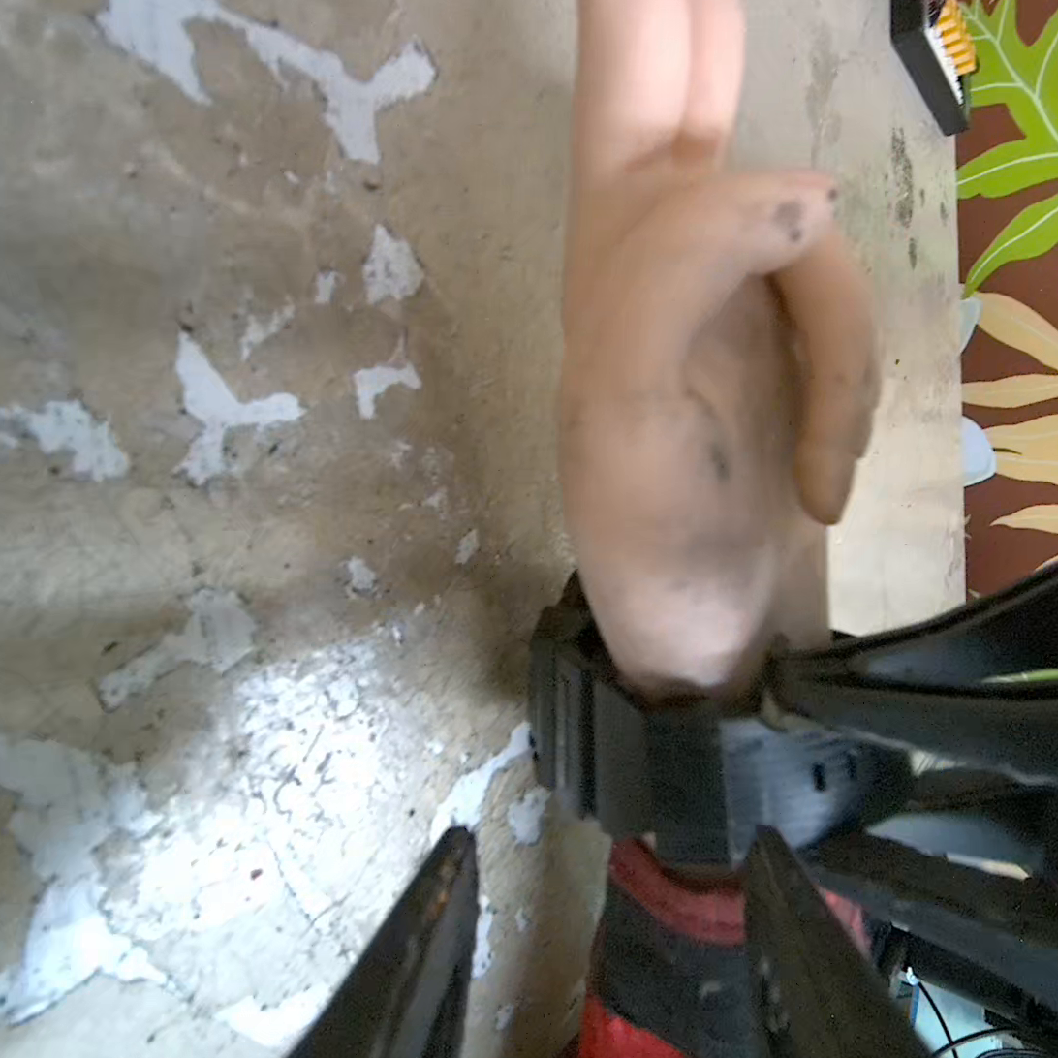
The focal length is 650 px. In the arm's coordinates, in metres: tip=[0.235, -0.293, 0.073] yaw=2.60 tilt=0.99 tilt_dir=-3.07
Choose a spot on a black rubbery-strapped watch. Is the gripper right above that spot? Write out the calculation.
Black rubbery-strapped watch: at (693, 775)
Going straight down, the gripper lands at: (375, 765)
Gap right in the image ≈ 0.015 m
Gap up in the image ≈ 0.009 m
Image right, in the arm's axes = (cos(yaw), sin(yaw)) = (cos(2.60), sin(2.60)) = (-0.857, 0.516)
Image up, in the arm's axes = (-sin(yaw), cos(yaw)) = (-0.516, -0.857)
Move = gap right × image right + gap up × image up = 0.015 × (-0.857, 0.516) + 0.009 × (-0.516, -0.857) = (-0.017, 0.000) m
Target = tip + move = (0.235, -0.293) + (-0.017, 0.000) = (0.218, -0.293) m
Length of the move = √((-0.017)² + 0.000²) = 0.017 m
Lined up (within 0.02 m)? 0.017 < 0.02, so yes
